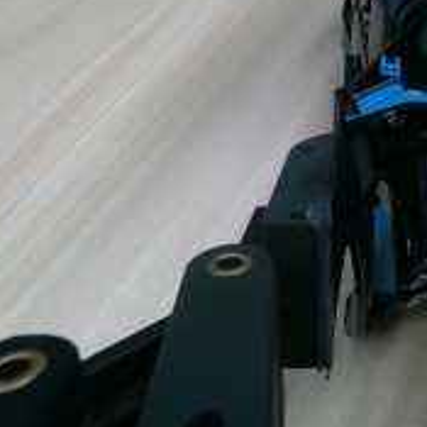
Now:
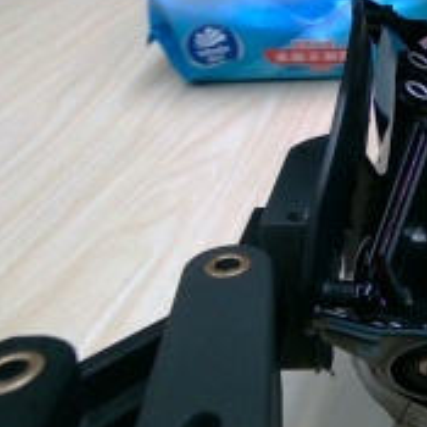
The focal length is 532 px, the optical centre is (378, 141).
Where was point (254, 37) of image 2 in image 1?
out of view
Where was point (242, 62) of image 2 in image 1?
out of view
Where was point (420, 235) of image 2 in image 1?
moved
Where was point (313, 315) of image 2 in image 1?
on the gripper
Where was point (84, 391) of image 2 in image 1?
on the gripper
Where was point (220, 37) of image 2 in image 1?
out of view
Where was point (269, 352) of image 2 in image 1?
on the gripper
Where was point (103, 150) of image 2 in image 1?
out of view
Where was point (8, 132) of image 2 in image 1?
out of view
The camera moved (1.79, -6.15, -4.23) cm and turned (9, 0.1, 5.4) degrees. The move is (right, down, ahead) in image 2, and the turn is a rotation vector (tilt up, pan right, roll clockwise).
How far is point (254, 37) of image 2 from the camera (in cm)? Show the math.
In image 1: out of view, so can't triangulate
Depth by eye ~ 31.5 cm
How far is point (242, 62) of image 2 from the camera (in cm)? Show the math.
In image 1: out of view, so can't triangulate
Depth by eye ~ 32.8 cm
